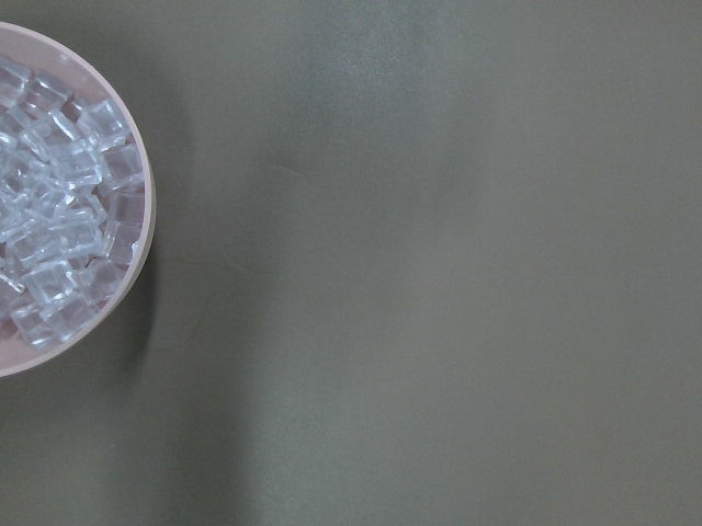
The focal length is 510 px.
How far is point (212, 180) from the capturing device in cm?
38.1

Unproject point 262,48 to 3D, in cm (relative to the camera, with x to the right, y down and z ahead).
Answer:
(-6.9, -16.3, 38.8)

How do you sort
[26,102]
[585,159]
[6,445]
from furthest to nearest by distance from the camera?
[585,159] → [6,445] → [26,102]

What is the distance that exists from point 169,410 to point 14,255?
0.15 m

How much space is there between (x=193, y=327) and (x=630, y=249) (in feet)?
1.14

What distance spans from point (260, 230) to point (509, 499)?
0.28m

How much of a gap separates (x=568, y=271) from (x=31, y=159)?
390mm

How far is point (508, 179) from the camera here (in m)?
0.40

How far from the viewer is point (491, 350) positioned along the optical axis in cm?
39.6

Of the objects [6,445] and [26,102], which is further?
[6,445]

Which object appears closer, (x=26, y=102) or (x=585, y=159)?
(x=26, y=102)

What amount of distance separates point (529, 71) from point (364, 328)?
244mm

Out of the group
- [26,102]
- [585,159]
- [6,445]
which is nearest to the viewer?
[26,102]

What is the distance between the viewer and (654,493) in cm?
40.4

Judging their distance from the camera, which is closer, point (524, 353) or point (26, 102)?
point (26, 102)

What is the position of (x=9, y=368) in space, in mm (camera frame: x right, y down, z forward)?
(-188, 59, 277)

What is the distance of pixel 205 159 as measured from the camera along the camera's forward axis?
38.1 cm

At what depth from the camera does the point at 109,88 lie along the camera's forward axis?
0.932ft

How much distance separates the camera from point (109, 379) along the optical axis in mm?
369

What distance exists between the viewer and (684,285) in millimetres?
413

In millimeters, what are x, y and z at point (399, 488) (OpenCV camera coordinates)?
(36, 173, 386)

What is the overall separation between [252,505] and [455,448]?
15.8 centimetres

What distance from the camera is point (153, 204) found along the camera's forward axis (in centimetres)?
29.7
